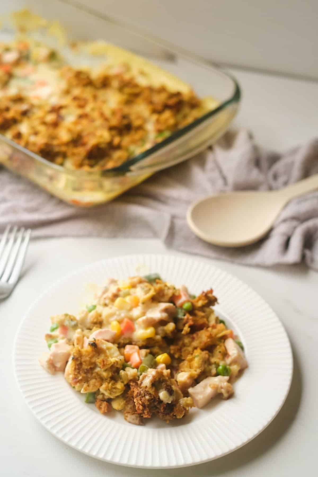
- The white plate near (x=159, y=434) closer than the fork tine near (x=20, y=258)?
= yes
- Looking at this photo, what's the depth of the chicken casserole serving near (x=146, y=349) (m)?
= 0.617
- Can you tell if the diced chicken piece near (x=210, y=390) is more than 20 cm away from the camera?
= yes
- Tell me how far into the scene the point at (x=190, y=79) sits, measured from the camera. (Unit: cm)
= 97.3
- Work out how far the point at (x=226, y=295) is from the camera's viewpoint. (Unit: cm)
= 68.3
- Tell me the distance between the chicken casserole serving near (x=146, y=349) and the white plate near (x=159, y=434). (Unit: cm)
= 7.2
